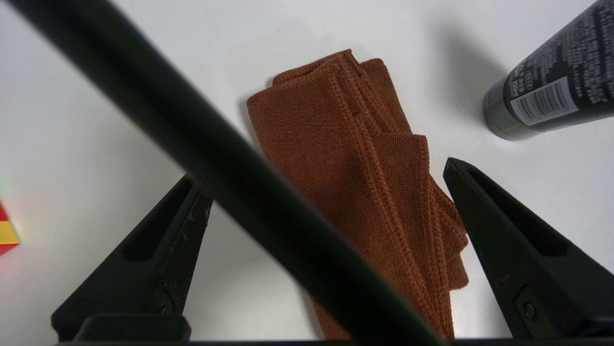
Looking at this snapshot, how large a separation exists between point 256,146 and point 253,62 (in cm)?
6.8

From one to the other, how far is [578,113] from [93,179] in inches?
12.20

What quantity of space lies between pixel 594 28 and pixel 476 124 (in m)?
0.087

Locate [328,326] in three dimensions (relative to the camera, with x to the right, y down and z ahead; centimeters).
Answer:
(1.4, 9.5, 19.5)

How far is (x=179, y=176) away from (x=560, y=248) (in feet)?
0.701

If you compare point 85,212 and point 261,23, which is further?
point 261,23

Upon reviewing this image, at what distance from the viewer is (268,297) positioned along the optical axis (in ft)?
0.683

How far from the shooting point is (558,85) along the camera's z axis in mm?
172

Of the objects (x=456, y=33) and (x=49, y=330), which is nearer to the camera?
(x=49, y=330)

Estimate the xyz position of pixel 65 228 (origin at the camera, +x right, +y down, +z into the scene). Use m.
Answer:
(-0.169, 0.038, 0.214)

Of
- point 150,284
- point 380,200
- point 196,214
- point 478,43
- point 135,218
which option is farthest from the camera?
point 478,43

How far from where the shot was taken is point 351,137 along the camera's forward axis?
0.617 feet

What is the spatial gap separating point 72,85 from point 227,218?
0.160m

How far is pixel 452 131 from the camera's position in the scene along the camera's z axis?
0.762 ft

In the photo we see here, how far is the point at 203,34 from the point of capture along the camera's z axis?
0.802 ft

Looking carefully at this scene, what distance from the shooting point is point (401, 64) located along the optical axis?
242 millimetres

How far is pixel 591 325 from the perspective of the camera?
0.062 meters

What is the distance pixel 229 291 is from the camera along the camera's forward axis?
0.684 ft

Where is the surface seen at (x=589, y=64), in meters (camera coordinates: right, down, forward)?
(0.146, -0.057, 0.158)

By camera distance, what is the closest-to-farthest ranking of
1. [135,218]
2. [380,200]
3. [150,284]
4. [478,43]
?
[150,284], [380,200], [135,218], [478,43]

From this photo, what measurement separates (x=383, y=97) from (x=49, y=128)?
0.810ft

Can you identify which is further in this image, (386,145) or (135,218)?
(135,218)

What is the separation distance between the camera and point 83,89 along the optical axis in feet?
0.768
